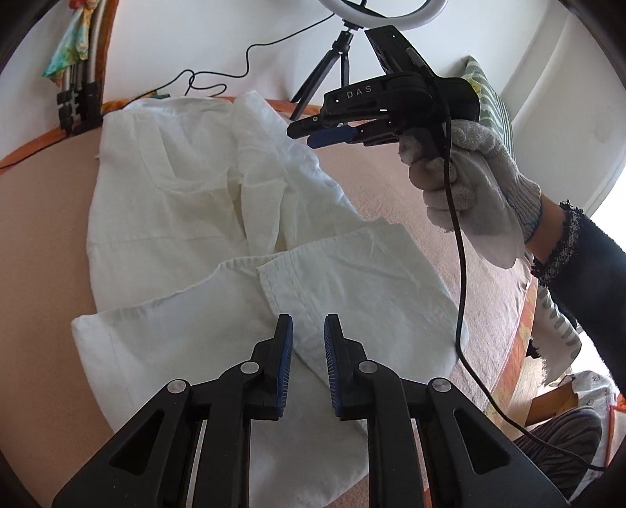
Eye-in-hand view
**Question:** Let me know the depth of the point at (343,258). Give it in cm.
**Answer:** 17.5 centimeters, roughly.

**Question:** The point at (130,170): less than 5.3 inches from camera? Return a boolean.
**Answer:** false

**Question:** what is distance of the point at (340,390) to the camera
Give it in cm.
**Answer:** I'd say 7.1 centimeters.

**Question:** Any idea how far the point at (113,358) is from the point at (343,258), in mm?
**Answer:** About 163 millimeters apart.

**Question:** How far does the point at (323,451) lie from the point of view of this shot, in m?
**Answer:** About 0.101 meters.

